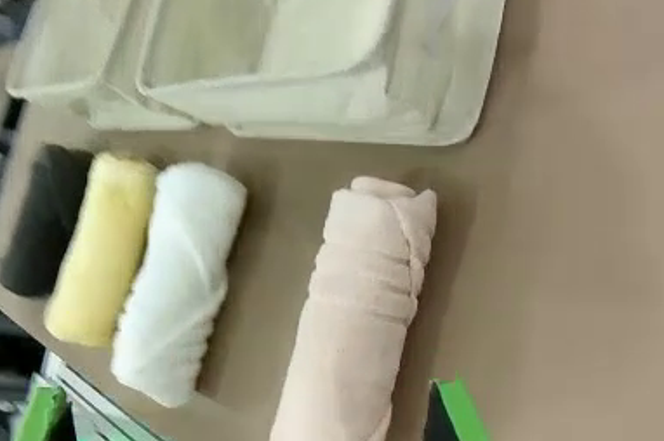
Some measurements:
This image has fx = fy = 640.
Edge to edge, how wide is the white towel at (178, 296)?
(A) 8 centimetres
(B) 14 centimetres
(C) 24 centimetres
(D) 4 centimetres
A
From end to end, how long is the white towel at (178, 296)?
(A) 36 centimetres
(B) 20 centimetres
B
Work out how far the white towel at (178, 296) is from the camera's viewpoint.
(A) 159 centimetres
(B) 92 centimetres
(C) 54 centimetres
C
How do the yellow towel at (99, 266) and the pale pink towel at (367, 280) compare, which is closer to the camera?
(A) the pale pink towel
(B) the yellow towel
A
